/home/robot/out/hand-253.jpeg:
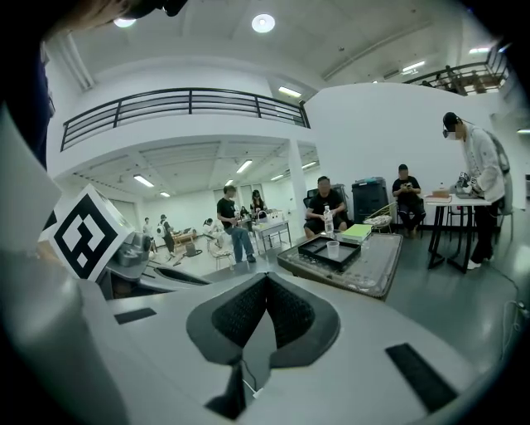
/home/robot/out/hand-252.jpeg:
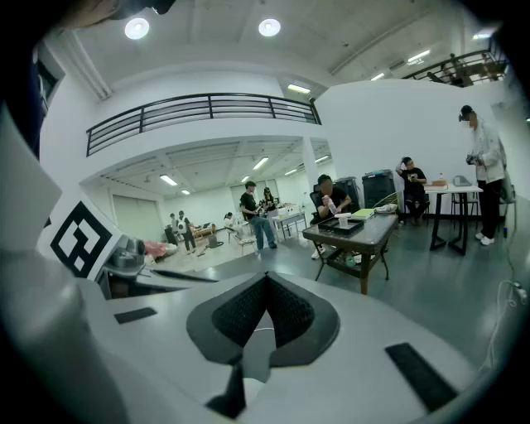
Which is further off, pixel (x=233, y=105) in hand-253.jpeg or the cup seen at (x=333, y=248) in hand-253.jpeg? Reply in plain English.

When pixel (x=233, y=105) in hand-253.jpeg and the cup seen at (x=333, y=248) in hand-253.jpeg are compared by camera distance, the farther is pixel (x=233, y=105) in hand-253.jpeg.

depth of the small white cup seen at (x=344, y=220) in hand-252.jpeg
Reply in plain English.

The z-distance from the camera to the small white cup seen at (x=344, y=220) in hand-252.jpeg is 83 cm.

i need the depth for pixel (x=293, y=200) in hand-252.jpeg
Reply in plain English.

Pixel (x=293, y=200) in hand-252.jpeg lies at roughly 626 cm from the camera.

